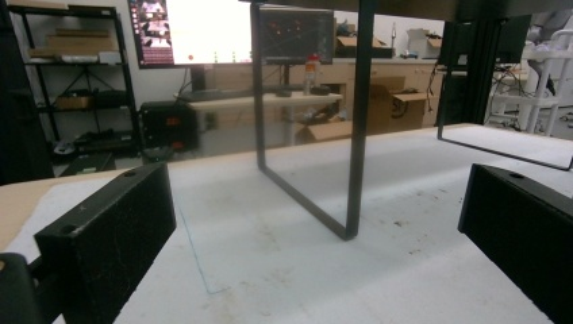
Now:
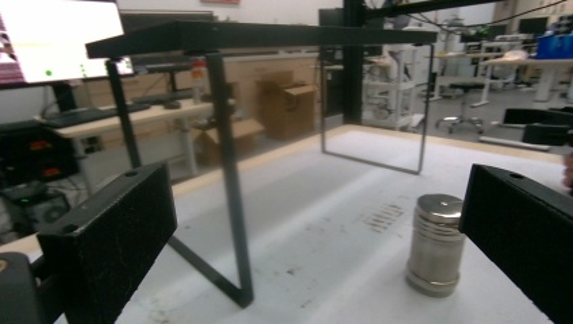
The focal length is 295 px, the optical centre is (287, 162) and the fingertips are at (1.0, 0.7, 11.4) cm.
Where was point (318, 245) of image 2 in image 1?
[430, 208]
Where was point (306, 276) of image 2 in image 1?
[415, 230]
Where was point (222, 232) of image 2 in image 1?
[327, 182]
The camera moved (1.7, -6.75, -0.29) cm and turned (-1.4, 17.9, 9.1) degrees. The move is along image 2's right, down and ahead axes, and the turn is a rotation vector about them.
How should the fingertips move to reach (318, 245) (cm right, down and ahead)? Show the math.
In image 1: (430, 208)
Lens distortion: small
With the camera's turn undone = (430, 208) rotated by (1.4, -17.9, -9.1) degrees = (333, 183)
Parallax in y = 183 - 245 = -62 px
Pixels from centre = 183 - 162 = 21 px
Depth = (focal length * move down - pixels from centre * move ahead) / parallax = (295 * (-6.75) - 21 * (-0.29)) / (-62) = (-1991.25 - (-6.09)) / (-62) = -1985.16 / (-62) = 32.0 cm
Right of the camera = (x - centre x) * depth / focal length = (318 - 287) * 32.0 / 295 = 3.4 cm
Down from the camera = (y - centre y) * depth / focal length = (245 - 162) * 32.0 / 295 = 9.0 cm
From the fingertips = (right, down, depth) - fingertips = (3.4, 9.0, 32.0) - (1.0, 0.7, 11.4) = (2.4, 8.3, 20.6) cm
Between the fingers? no
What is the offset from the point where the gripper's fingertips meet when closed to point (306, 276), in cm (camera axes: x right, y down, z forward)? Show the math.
In image 1: (415, 230)
Lens distortion: small
With the camera's turn undone = (415, 230) rotated by (1.4, -17.9, -9.1) degrees = (323, 205)
Parallax in y = 205 - 276 = -71 px
Pixels from centre = 205 - 162 = 43 px
Depth = (focal length * move down - pixels from centre * move ahead) / parallax = (295 * (-6.75) - 43 * (-0.29)) / (-71) = (-1991.25 - (-12.47)) / (-71) = -1978.78 / (-71) = 27.9 cm
Right of the camera = (x - centre x) * depth / focal length = (306 - 287) * 27.9 / 295 = 1.8 cm
Down from the camera = (y - centre y) * depth / focal length = (276 - 162) * 27.9 / 295 = 10.8 cm
From the fingertips = (right, down, depth) - fingertips = (1.8, 10.8, 27.9) - (1.0, 0.7, 11.4) = (0.8, 10.1, 16.5) cm
Between the fingers? no
